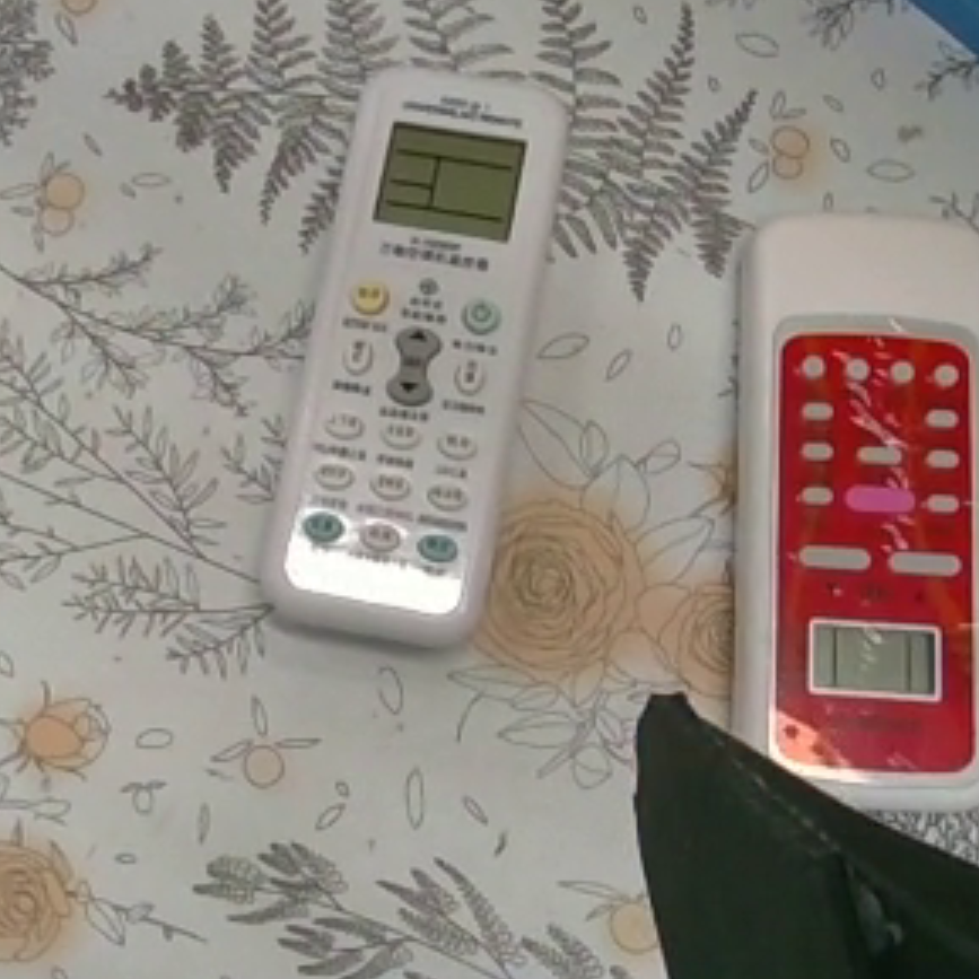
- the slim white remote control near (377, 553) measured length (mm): 129
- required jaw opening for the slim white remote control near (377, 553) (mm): 48
